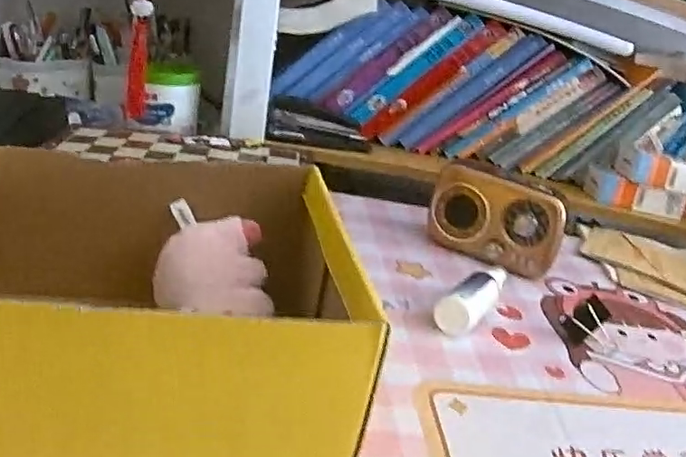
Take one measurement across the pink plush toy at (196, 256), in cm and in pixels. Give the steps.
Real span ≈ 6.8 cm
Edges: (158, 253), (263, 263)
Span in the image = √((263 − 158)² + (263 − 253)²) = 105 px
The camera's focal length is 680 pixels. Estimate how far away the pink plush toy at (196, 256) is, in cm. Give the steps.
Distance = focal length × real span / span in the image = 680 × 6.8 / 105 = 44.0 cm
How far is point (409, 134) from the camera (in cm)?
81.3
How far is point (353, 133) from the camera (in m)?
0.784
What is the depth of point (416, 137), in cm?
81.5
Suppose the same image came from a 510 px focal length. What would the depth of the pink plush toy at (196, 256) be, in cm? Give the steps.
Distance = focal length × real span / span in the image = 510 × 6.8 / 105 = 33.0 cm
